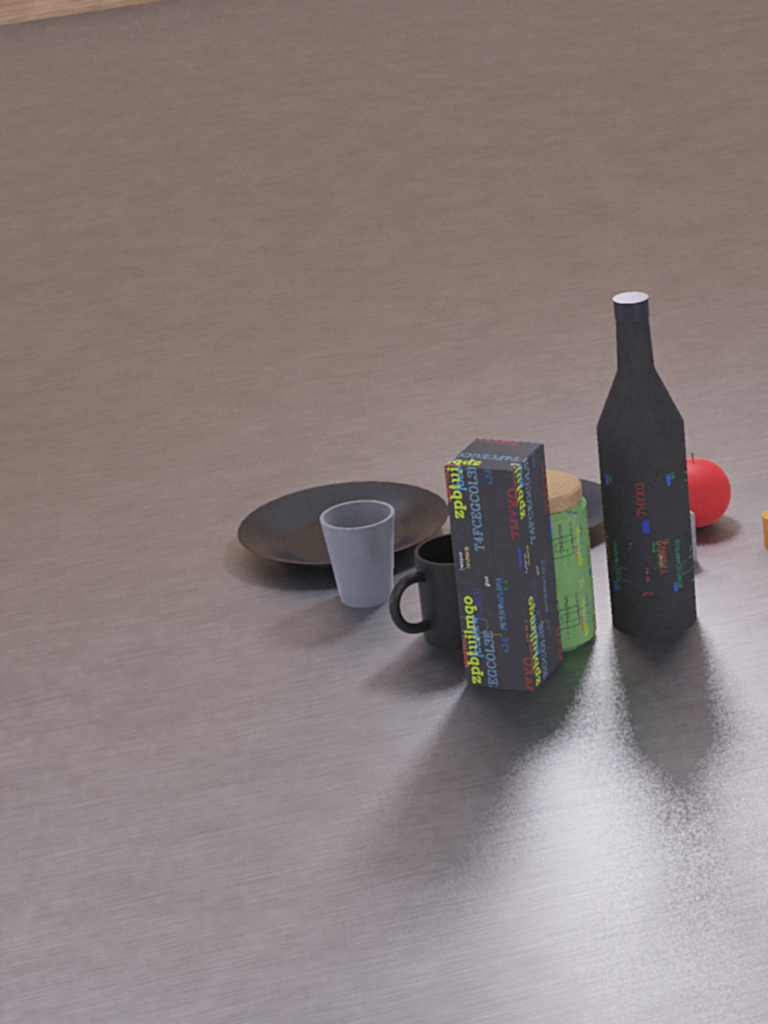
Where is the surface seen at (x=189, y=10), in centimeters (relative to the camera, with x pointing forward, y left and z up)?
(528.1, 40.2, 103.7)

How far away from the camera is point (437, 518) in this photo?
8.230ft

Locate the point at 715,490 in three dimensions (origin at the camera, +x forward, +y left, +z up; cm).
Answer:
(243.0, -31.6, 2.0)

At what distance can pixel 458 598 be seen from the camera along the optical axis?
2.166 metres

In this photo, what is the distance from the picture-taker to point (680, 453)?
219.8 centimetres

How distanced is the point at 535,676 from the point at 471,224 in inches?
58.13

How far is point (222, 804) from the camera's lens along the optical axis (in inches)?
80.41

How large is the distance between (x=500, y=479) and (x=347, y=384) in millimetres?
885

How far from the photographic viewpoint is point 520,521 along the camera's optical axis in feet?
6.940

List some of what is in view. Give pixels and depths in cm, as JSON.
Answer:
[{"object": "plate", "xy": [300, 526], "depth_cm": 256.3}, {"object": "box", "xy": [504, 563], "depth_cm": 213.2}]

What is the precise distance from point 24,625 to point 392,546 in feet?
1.181

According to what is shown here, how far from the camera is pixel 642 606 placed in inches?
88.03

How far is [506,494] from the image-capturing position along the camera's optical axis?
82.87 inches

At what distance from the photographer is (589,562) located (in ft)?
7.305

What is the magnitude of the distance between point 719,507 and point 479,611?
1.232 ft

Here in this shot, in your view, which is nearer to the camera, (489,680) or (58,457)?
(489,680)

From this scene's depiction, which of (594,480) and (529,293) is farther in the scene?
(529,293)

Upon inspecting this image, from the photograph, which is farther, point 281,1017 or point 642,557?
point 642,557
